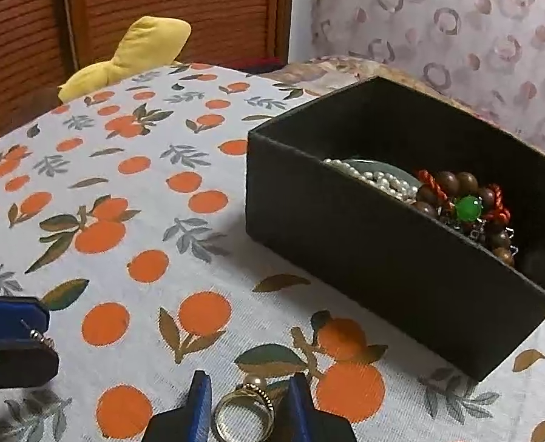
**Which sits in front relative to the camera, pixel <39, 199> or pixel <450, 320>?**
Pixel <450, 320>

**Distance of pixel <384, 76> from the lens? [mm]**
1204 mm

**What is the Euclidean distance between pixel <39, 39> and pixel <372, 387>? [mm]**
862 mm

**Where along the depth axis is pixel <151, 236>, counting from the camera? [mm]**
179 mm

